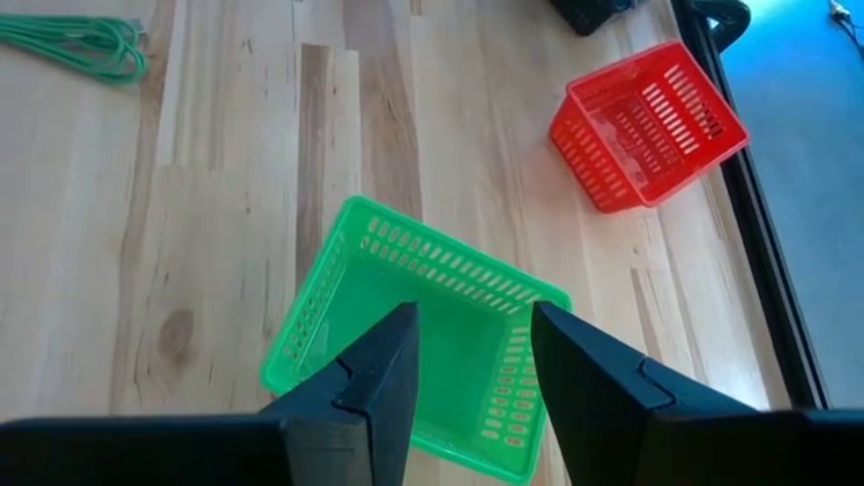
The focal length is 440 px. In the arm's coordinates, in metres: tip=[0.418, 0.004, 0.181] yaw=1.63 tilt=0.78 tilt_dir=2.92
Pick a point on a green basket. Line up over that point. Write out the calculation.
Green basket: at (388, 262)
Spot straight below the gripper: (378, 379)
Offset right in the picture ~ 0.000 m
Offset up in the picture ~ 0.074 m
Picture right, in the arm's axes = (cos(yaw), sin(yaw)) = (cos(1.63), sin(1.63)) = (-0.059, 0.998)
Picture up, in the arm's axes = (-sin(yaw), cos(yaw)) = (-0.998, -0.059)
Move = offset right * picture right + offset up * picture up = 0.000 * (-0.059, 0.998) + 0.074 * (-0.998, -0.059) = (-0.074, -0.004) m
Target = tip + move = (0.418, 0.004) + (-0.074, -0.004) = (0.344, 0.000) m
Length of the move = sqrt((-0.074)**2 + (-0.004)**2) = 0.074 m
Already lined up (within 0.02 m)? 0.074 >= 0.02, so no
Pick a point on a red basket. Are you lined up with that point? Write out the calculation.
Red basket: at (645, 128)
Spot straight below the gripper: (378, 379)
Offset right in the picture ~ 0.245 m
Offset up in the picture ~ 0.237 m
Picture right, in the arm's axes = (cos(yaw), sin(yaw)) = (cos(1.63), sin(1.63)) = (-0.059, 0.998)
Picture up, in the arm's axes = (-sin(yaw), cos(yaw)) = (-0.998, -0.059)
Move = offset right * picture right + offset up * picture up = 0.245 * (-0.059, 0.998) + 0.237 * (-0.998, -0.059) = (-0.251, 0.231) m
Target = tip + move = (0.418, 0.004) + (-0.251, 0.231) = (0.167, 0.235) m
Length of the move = sqrt((-0.251)**2 + 0.231**2) = 0.341 m
Lined up (within 0.02 m)? 0.341 >= 0.02, so no
